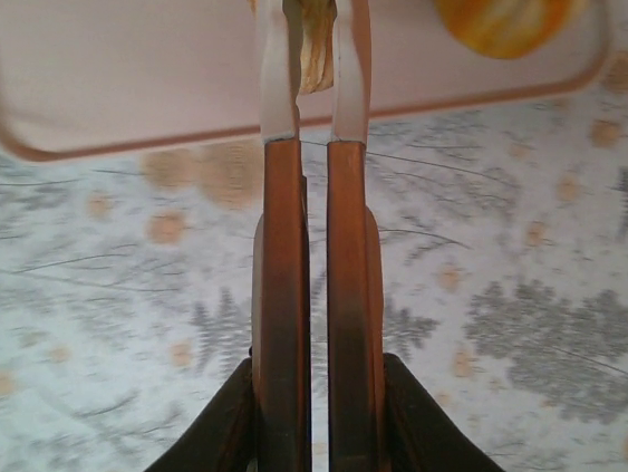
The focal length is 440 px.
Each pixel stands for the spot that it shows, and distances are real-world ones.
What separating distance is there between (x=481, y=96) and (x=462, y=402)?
0.646 feet

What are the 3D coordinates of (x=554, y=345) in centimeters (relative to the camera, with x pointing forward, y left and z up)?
(28.6, -15.8, -7.2)

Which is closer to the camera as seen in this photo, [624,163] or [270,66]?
[270,66]

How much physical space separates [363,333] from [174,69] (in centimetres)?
23.8

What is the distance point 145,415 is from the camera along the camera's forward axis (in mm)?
278

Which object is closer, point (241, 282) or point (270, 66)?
point (270, 66)

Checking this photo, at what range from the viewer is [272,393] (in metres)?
0.073

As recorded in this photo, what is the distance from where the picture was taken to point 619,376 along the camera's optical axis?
11.39 inches

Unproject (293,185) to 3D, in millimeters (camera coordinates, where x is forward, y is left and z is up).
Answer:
(84, 4, 10)

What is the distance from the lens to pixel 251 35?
10.28 inches

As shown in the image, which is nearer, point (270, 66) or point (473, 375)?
point (270, 66)

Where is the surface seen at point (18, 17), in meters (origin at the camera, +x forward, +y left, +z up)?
(0.254, 0.177, 0.131)

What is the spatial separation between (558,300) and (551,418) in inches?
3.14

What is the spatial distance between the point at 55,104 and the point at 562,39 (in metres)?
0.315

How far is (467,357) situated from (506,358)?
26 millimetres

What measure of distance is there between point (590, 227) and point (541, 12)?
138 millimetres

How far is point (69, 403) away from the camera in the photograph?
0.275 metres

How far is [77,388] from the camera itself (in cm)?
27.5

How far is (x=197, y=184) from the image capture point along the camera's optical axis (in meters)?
0.269

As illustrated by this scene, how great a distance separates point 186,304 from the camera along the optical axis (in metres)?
0.274

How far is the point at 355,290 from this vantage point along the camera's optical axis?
78 millimetres
